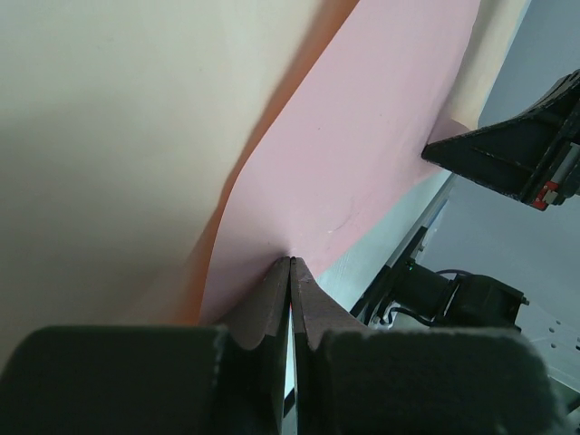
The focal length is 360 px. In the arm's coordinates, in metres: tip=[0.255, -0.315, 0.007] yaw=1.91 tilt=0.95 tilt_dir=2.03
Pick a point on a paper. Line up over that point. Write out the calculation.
Paper: pixel (337, 159)
Going straight down, the gripper lands at: (278, 260)
Offset right in the picture ≈ 0.043 m
Offset up in the picture ≈ 0.028 m
Picture right, in the arm's axes = (cos(yaw), sin(yaw)) = (cos(1.91), sin(1.91)) = (-0.333, 0.943)
Picture up, in the arm's axes = (-sin(yaw), cos(yaw)) = (-0.943, -0.333)
Move = offset right * picture right + offset up * picture up = 0.043 * (-0.333, 0.943) + 0.028 * (-0.943, -0.333) = (-0.041, 0.031) m
Target = tip + move = (0.255, -0.315) + (-0.041, 0.031) = (0.214, -0.284) m
Distance to move = sqrt((-0.041)^2 + 0.031^2) = 0.051 m
Lined up before moving (within 0.02 m)? 0.051 >= 0.02, so no
